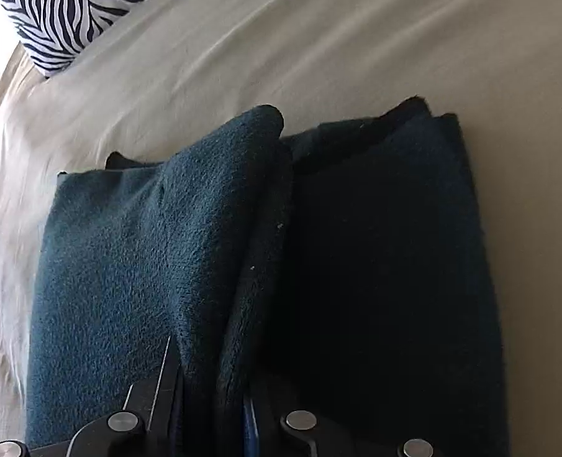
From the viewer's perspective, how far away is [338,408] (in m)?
0.13

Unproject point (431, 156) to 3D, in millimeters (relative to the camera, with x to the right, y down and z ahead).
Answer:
(69, -32, 163)

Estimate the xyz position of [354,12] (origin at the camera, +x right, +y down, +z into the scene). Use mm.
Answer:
(68, -175, 274)

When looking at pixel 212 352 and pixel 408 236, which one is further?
pixel 408 236

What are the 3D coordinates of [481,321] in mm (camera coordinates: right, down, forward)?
(77, 33, 128)

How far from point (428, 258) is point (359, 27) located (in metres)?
0.21

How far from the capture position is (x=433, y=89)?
21.7 centimetres

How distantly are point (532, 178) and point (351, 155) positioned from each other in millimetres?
98

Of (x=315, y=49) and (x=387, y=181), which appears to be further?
(x=315, y=49)

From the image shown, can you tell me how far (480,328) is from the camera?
4.99 inches

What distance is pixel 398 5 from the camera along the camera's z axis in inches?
9.94

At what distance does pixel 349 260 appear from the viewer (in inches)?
5.98

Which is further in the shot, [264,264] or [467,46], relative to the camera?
[467,46]

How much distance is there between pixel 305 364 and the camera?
14.5 cm

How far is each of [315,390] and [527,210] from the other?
5.15 inches

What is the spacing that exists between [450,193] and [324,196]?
56 millimetres

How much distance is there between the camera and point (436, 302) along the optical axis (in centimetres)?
13.6

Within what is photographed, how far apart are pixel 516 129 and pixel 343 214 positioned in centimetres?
11.8

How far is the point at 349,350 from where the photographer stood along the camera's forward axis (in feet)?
0.46

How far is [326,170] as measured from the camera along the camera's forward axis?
17.4cm

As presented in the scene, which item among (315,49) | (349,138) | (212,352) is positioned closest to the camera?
(212,352)

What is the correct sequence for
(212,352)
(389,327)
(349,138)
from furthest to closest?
(349,138)
(389,327)
(212,352)
